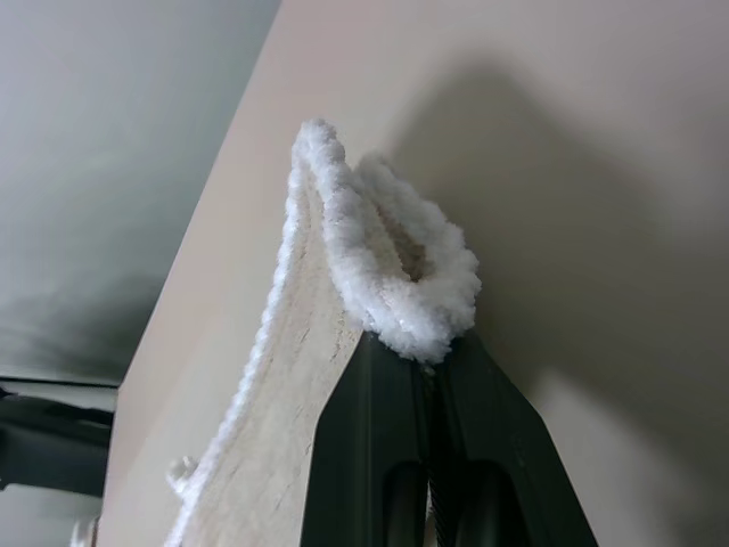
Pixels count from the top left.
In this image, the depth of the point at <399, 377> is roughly 0.07 m.
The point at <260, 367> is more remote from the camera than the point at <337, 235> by 0.12 m.
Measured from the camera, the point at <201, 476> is 0.26 m away.
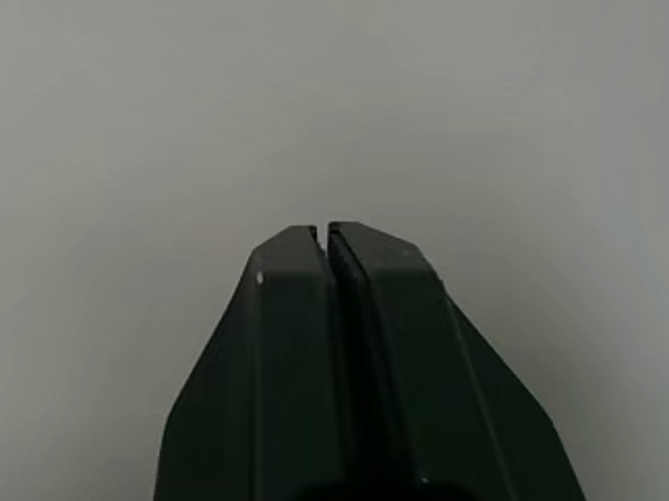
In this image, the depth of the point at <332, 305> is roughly 0.08 m.
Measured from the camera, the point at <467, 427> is 0.06 m away.
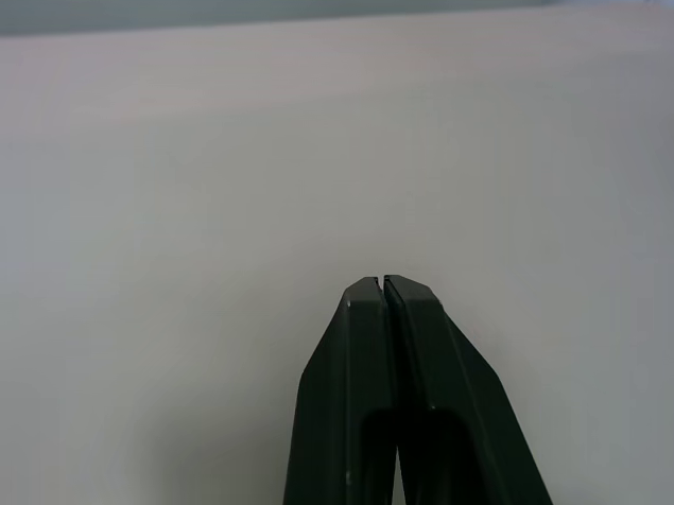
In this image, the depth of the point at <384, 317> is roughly 0.07 m.
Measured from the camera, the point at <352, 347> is 0.07 m away.
